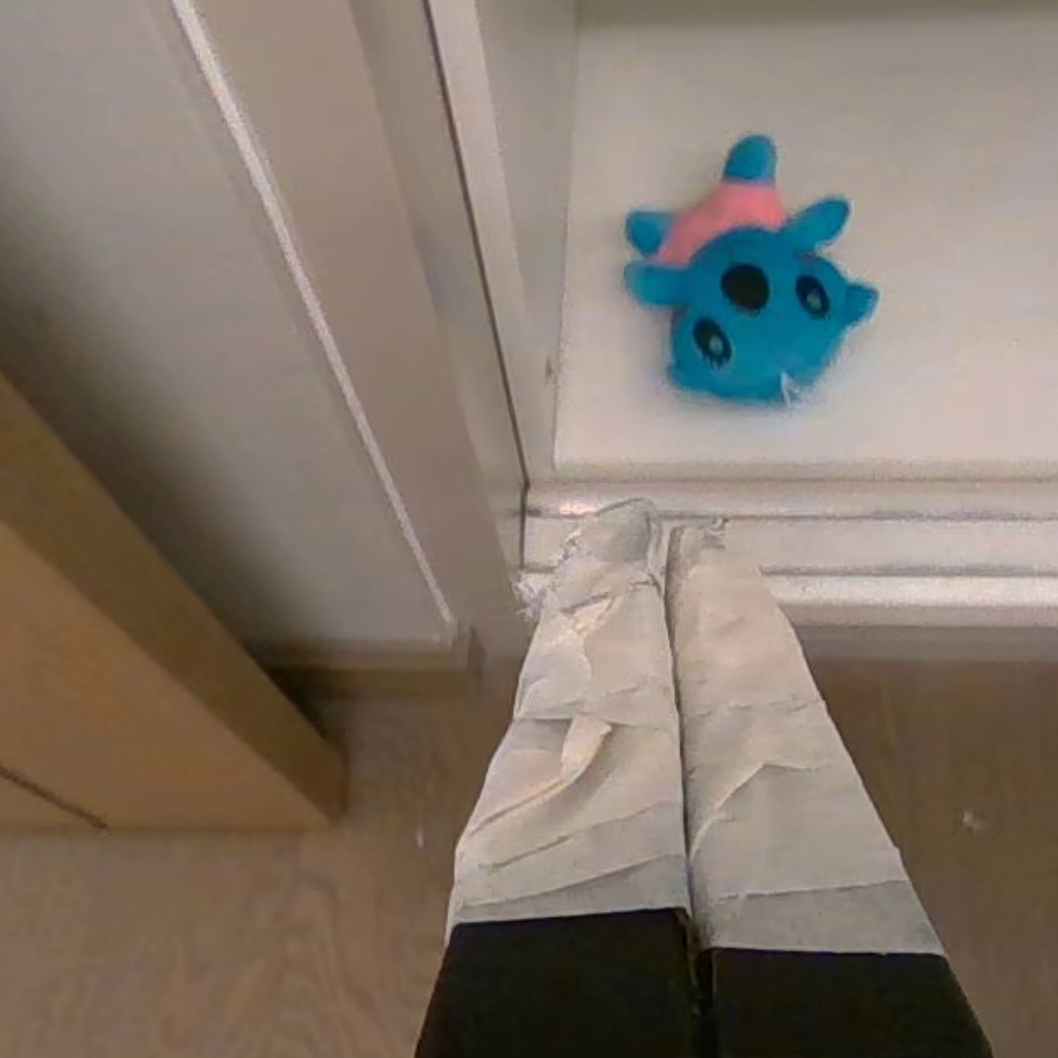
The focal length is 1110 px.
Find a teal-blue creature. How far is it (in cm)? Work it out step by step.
Location: (760, 300)
Edges: (671, 334), (847, 218)
Size in the image = √((847 - 671)² + (334 - 218)²) = 211 px
True size ≈ 13.9 cm
Distance = focal length · true size / size in the image = 1110 · 13.9 / 211 = 73.1 cm
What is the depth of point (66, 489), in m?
0.38
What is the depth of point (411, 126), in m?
0.40
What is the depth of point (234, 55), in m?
0.32
